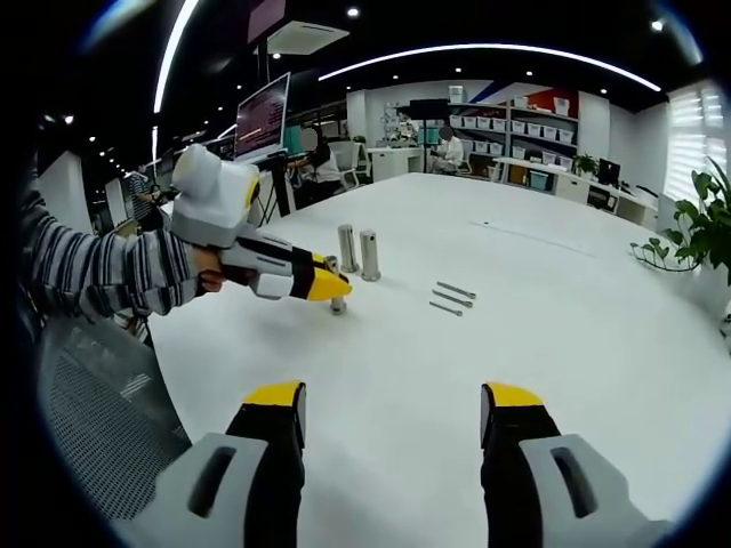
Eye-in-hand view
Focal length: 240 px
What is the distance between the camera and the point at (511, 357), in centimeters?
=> 19.4 cm
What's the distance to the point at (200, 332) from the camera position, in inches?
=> 9.4 in
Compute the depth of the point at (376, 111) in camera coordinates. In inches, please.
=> 198.8 in
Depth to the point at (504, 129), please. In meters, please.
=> 3.757 m
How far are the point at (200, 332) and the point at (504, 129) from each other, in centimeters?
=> 544.3 cm
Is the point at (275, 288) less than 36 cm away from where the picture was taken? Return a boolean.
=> true
